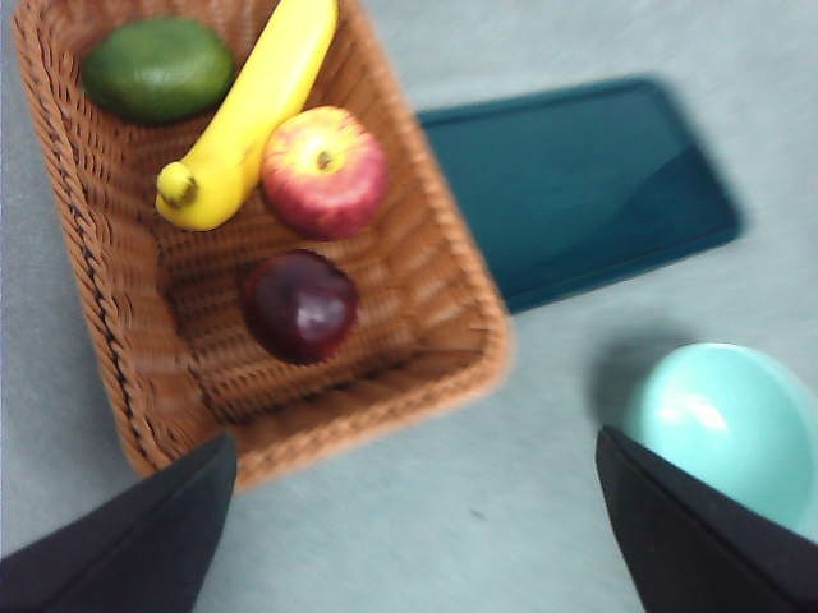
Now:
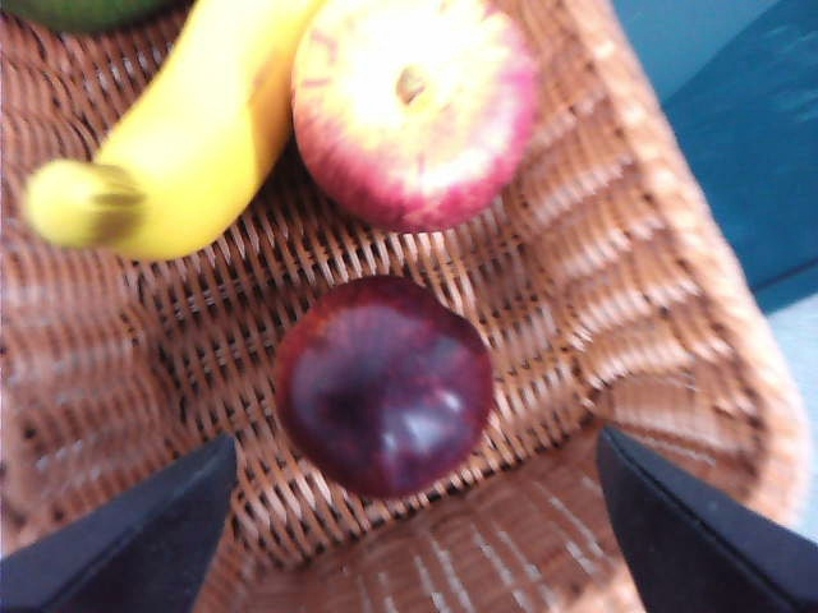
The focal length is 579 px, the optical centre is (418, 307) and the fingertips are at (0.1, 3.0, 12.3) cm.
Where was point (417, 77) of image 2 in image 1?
[327, 156]
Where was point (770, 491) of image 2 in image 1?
[487, 359]
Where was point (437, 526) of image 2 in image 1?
[327, 398]
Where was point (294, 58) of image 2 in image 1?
[267, 143]
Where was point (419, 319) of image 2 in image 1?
[324, 264]
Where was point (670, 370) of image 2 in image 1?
[451, 317]
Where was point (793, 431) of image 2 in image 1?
[500, 334]
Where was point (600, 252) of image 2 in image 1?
[419, 258]
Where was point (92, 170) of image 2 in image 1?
[187, 168]
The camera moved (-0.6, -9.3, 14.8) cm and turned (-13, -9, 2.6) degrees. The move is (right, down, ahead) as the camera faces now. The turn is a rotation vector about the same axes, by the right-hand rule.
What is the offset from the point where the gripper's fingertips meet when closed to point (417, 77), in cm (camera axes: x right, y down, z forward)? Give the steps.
Match in image 1: (327, 156)
Lens distortion: small
With the camera's turn undone = (327, 156) rotated by (13, 9, -2.6) degrees = (405, 10)
Parallax in y = 10 - 77 = -67 px
Pixels from centre = 10 - 307 = -297 px
Depth = (focal length * move down - pixels from centre * move ahead) / parallax = (579 * (-9.3) - (-297) * 14.8) / (-67) = (-5384.7 - (-4395.6)) / (-67) = -989.1 / (-67) = 14.8 cm
Right of the camera = (x - centre x) * depth / focal length = (417 - 418) * 14.8 / 579 = 0.0 cm
Down from the camera = (y - centre y) * depth / focal length = (77 - 307) * 14.8 / 579 = -5.9 cm
Offset = (right, down, depth) - fingertips = (0.0, -5.9, 14.8) - (0.1, 3.0, 12.3) = (-0.1, -8.9, 2.5) cm
Between the fingers? no
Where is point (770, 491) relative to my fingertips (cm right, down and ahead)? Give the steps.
Match in image 1: (487, 359)
Lens distortion: small
With the camera's turn undone = (487, 359) rotated by (13, 9, -2.6) degrees = (582, 221)
Parallax in y = 221 - 491 = -270 px
Pixels from centre = 221 - 307 = -86 px
Depth = (focal length * move down - pixels from centre * move ahead) / parallax = (579 * (-9.3) - (-86) * 14.8) / (-270) = (-5384.7 - (-1272.8)) / (-270) = -4111.9 / (-270) = 15.2 cm
Right of the camera = (x - centre x) * depth / focal length = (770 - 418) * 15.2 / 579 = 9.2 cm
Down from the camera = (y - centre y) * depth / focal length = (491 - 307) * 15.2 / 579 = 4.8 cm
Offset = (right, down, depth) - fingertips = (9.2, 4.8, 15.2) - (0.1, 3.0, 12.3) = (9.1, 1.8, 2.9) cm
Between the fingers? no
